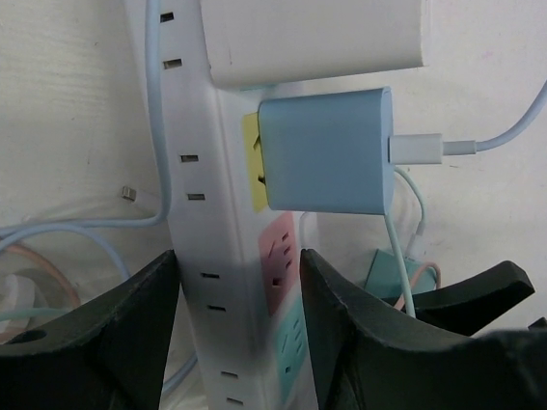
Should the robot move its gripper left or right to get away from the larger white plug cube @ [314, 21]?

left

On the screen, which way vertically is the larger white plug cube @ [314, 21] from the pale blue plastic plug cube @ [325, 151]? Up or down?

up

Is the pale blue plastic plug cube @ [325, 151] placed to the right of the hand? (Y/N)

Y

